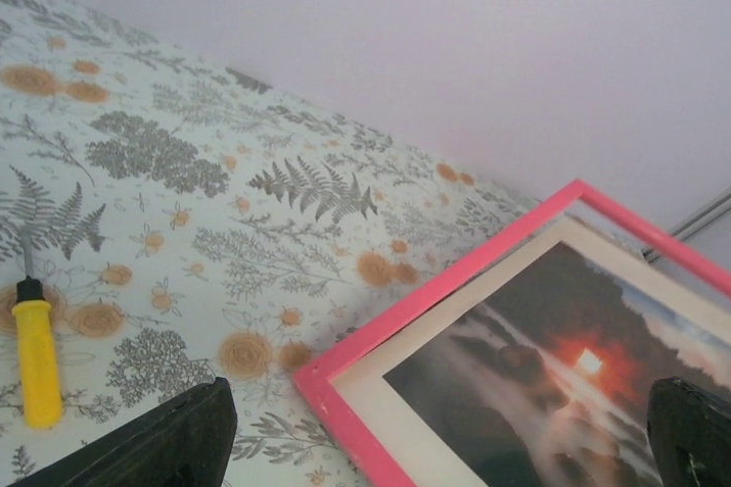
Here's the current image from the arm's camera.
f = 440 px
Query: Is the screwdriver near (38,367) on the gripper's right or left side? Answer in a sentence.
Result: In this image, the screwdriver near (38,367) sits on the gripper's left.
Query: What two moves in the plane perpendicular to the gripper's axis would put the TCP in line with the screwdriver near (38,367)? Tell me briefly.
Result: You'd move 243 mm left and 110 mm down.
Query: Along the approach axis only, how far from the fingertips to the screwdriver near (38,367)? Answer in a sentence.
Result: Along where the gripper points, the separation between its tips and the screwdriver near (38,367) is 136 mm.
